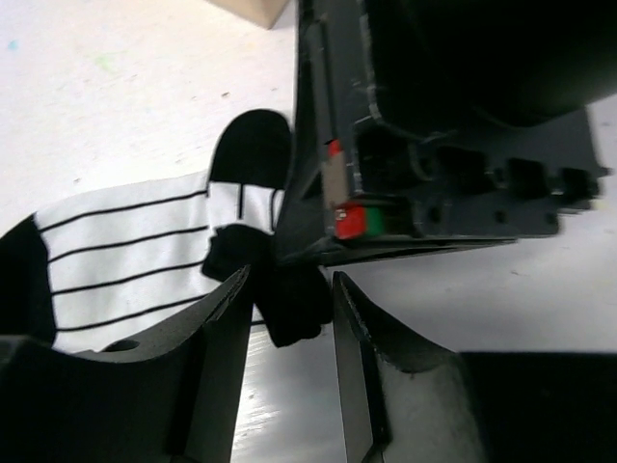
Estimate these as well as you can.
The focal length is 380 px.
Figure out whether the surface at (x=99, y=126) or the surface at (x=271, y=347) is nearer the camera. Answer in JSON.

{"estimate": "surface at (x=271, y=347)"}

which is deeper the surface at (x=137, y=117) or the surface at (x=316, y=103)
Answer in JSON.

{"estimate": "surface at (x=137, y=117)"}

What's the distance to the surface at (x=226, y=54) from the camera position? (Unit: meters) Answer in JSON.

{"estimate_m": 0.194}

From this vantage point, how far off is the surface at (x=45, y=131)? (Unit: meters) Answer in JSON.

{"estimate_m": 0.198}

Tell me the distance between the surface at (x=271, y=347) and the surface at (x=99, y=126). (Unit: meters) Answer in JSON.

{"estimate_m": 0.144}

